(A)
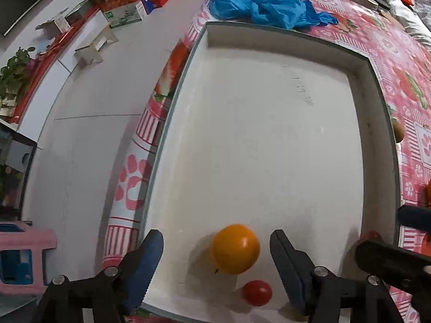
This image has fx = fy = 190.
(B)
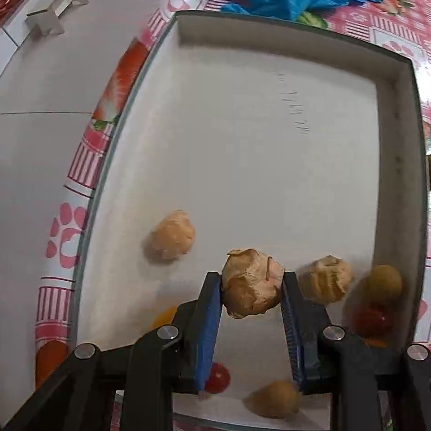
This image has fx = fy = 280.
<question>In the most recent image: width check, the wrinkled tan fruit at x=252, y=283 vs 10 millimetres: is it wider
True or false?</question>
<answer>True.</answer>
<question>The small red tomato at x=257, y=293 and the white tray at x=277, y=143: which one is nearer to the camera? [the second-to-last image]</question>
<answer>The small red tomato is closest.</answer>
